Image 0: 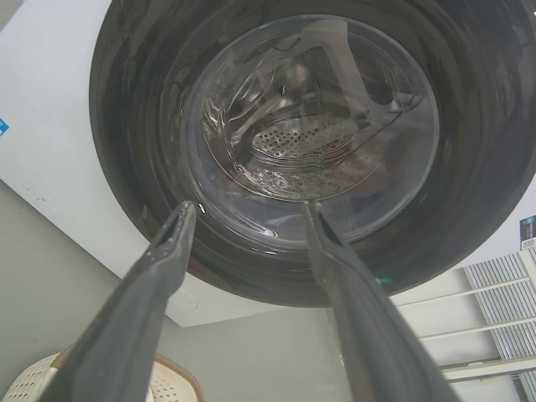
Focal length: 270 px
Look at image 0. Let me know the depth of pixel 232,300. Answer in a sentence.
The depth is 0.532 m.
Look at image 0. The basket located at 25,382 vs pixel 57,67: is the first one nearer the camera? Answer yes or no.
No.
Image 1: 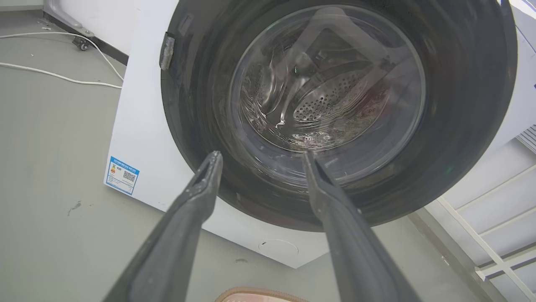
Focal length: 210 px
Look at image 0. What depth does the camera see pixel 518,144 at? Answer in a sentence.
It's roughly 0.276 m from the lens.
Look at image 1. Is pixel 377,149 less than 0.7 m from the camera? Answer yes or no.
Yes.
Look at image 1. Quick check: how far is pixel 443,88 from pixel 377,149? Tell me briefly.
Best guess: 0.135 m.
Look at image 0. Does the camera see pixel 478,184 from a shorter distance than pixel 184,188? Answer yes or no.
Yes.
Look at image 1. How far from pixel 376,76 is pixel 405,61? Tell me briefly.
Roughly 0.044 m.
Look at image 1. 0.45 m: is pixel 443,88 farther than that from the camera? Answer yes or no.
No.
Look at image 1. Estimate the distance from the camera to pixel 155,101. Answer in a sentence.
It's about 0.357 m away.
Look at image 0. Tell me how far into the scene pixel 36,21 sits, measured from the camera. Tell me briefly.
Close to 0.277 m.
